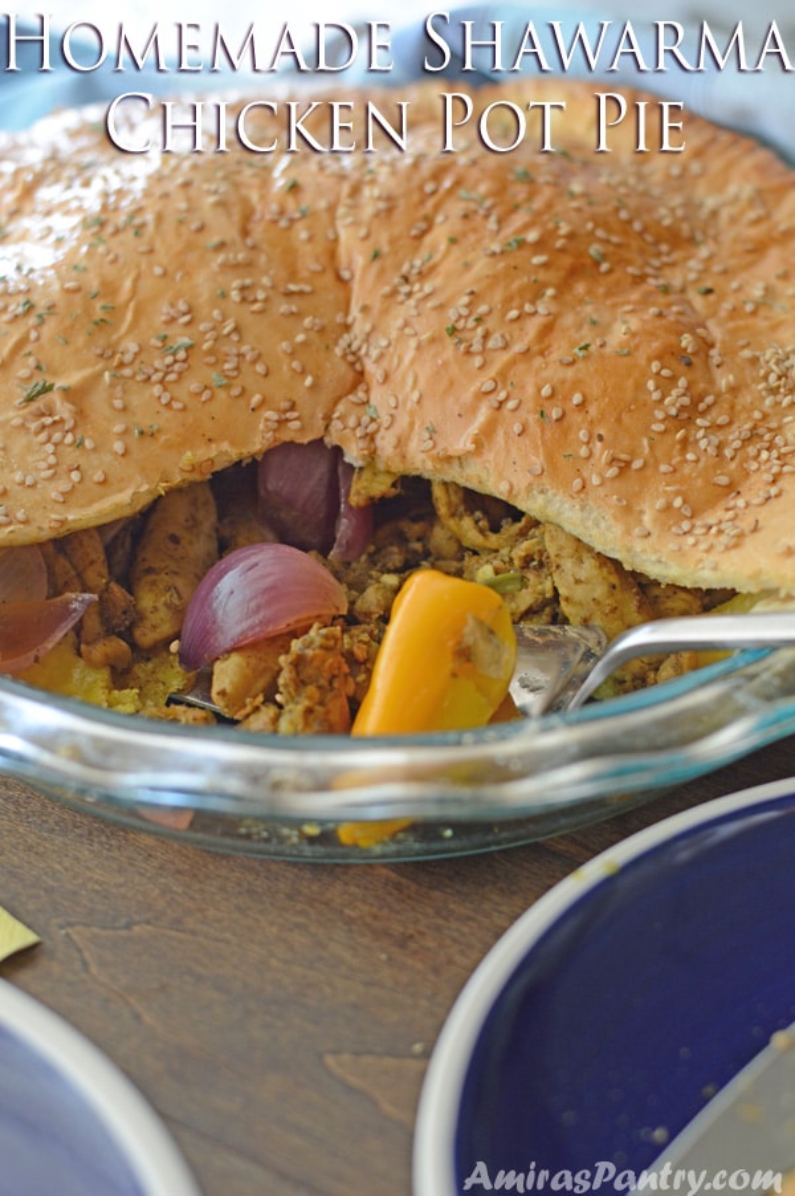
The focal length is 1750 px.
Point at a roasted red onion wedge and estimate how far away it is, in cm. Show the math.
Position in the image: (256, 601)
Edges: (182, 631), (327, 570)
Size in pixels = √((327 - 182)² + (631 - 570)²) = 157 px
Actual size ≈ 3.9 cm
Depth = focal length · actual size / size in pixels = 1750 · 3.9 / 157 = 43.5 cm
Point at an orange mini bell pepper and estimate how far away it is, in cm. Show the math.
Position in the image: (436, 670)
Edges: (351, 845), (476, 582)
Size in pixels = √((476 - 351)² + (845 - 582)²) = 291 px
Actual size ≈ 6.5 cm
Depth = focal length · actual size / size in pixels = 1750 · 6.5 / 291 = 39.1 cm
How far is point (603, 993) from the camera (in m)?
0.363
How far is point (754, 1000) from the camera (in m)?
0.374
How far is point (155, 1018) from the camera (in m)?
0.358
